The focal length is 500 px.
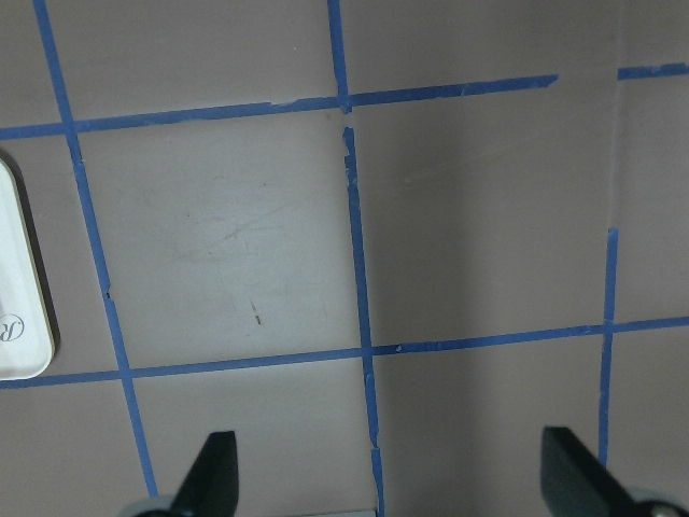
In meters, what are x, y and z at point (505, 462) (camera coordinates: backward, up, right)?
(-0.539, -0.218, 0.170)

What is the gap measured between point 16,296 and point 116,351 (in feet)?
0.342

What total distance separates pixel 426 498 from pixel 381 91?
1.405 ft

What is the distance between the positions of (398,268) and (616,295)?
21.6cm

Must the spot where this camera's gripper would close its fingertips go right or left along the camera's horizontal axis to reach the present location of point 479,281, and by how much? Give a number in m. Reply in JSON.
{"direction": "right", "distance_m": 0.115}

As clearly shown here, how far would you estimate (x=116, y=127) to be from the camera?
43.4 cm

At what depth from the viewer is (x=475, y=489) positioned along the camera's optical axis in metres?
0.547

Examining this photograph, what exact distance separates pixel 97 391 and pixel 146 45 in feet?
1.097

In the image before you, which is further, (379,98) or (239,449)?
(239,449)

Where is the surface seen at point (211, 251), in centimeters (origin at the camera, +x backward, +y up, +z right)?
(-46.6, 0.8, -12.7)

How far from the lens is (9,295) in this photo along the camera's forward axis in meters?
0.470

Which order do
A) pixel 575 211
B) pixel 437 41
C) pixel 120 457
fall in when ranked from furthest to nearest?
pixel 120 457, pixel 575 211, pixel 437 41

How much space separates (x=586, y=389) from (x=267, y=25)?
0.465 metres

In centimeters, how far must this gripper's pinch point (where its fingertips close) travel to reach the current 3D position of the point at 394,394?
36.4

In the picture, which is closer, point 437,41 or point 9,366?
point 437,41

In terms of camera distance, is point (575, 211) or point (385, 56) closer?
point (385, 56)

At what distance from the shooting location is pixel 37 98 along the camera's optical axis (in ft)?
1.394

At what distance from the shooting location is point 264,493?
0.542 meters

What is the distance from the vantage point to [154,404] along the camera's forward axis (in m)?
0.509

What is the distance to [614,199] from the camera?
462 mm

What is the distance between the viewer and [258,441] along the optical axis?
1.719 ft

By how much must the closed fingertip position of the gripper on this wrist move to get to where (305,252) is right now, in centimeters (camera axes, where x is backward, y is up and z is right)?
(-30.9, 6.5, -5.2)

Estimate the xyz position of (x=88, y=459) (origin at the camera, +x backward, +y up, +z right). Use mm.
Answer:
(-525, -210, -273)

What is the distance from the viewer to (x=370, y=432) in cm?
52.4

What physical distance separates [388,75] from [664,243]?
30.7 centimetres

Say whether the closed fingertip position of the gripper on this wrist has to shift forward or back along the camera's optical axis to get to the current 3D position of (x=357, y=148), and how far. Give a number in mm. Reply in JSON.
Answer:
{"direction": "forward", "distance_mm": 283}

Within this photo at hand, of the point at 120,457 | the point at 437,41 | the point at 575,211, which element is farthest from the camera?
the point at 120,457
